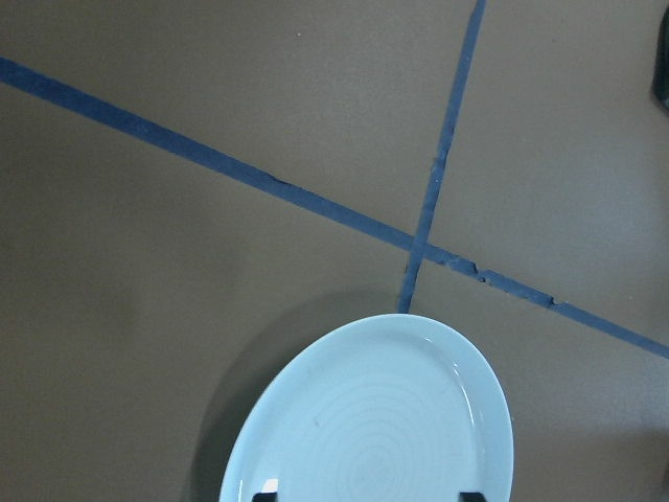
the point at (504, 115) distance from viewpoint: 33.4 centimetres
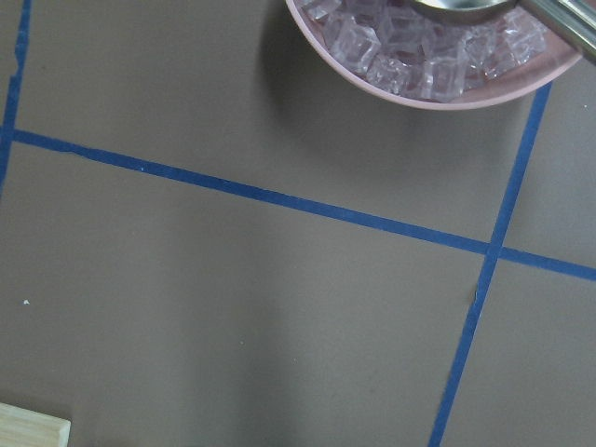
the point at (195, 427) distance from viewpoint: 37.0 centimetres
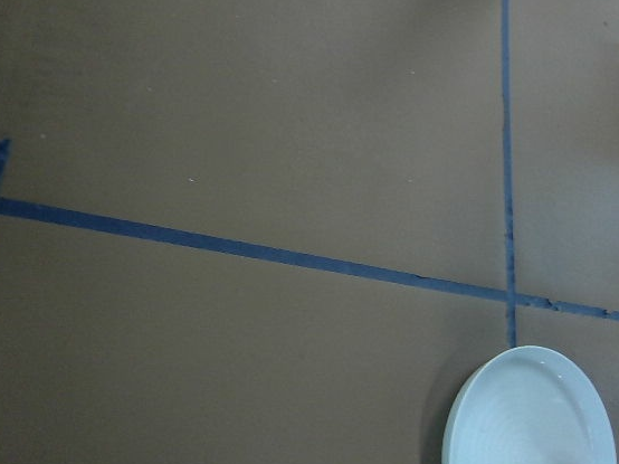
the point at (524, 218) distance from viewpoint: 48.6 centimetres
